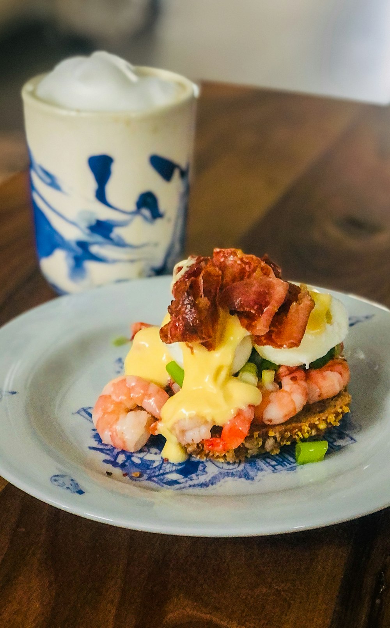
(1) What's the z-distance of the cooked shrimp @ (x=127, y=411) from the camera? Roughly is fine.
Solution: 18 in
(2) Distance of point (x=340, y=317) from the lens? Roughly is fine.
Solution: 19 in
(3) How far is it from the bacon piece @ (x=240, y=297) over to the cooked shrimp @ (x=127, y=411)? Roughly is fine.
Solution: 3 in
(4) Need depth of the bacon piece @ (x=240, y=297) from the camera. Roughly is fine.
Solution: 18 in
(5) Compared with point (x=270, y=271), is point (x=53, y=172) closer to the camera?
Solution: no
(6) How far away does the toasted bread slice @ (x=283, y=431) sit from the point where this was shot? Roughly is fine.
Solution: 18 in
